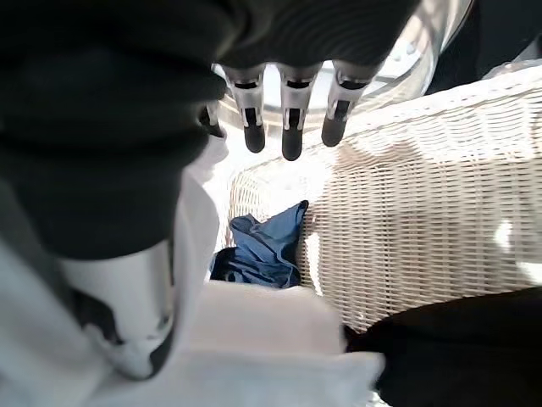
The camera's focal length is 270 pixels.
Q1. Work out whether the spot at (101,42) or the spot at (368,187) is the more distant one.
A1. spot at (368,187)

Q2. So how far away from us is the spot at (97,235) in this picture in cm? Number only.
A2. 5.9

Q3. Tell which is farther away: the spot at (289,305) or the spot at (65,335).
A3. spot at (289,305)

